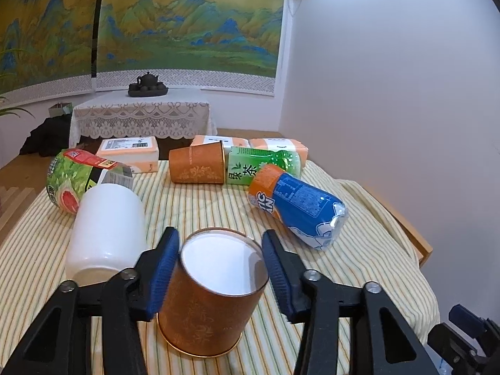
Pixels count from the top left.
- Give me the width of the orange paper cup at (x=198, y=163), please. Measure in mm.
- around 59 millimetres
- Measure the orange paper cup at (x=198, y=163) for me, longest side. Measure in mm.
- around 85 millimetres
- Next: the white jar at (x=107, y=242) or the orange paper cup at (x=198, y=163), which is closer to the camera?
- the white jar
